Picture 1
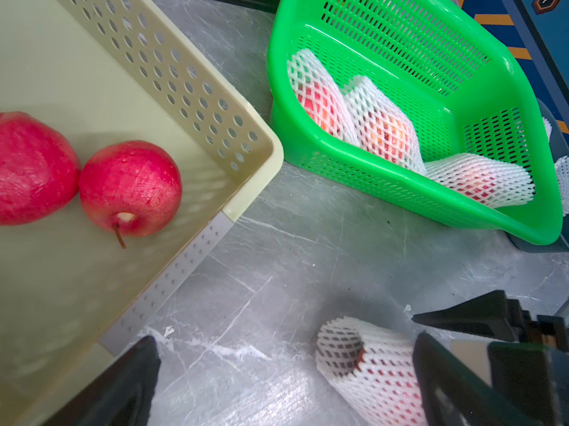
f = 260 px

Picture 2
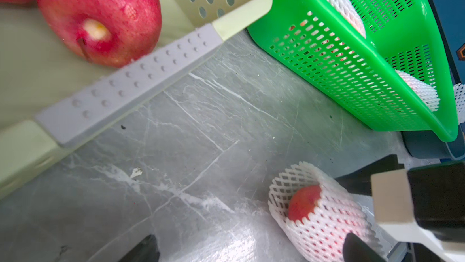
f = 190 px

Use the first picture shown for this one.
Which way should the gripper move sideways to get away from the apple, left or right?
right
